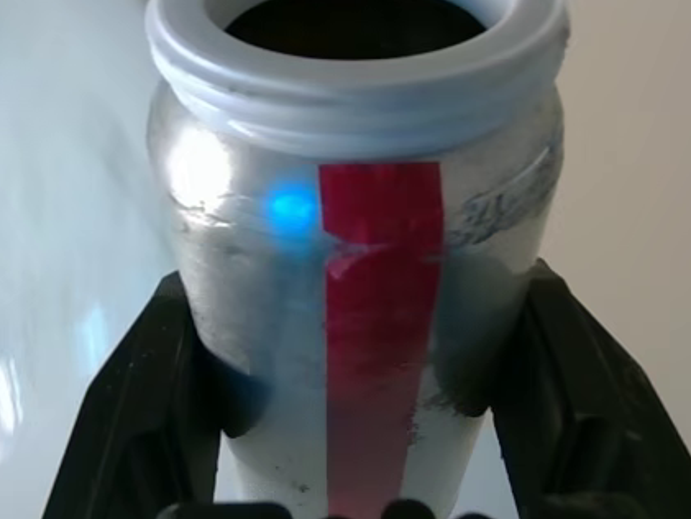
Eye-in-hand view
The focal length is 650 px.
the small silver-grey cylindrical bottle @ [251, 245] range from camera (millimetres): 69
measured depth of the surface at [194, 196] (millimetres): 70
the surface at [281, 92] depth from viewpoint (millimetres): 58
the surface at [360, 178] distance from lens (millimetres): 63
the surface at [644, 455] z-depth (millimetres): 72
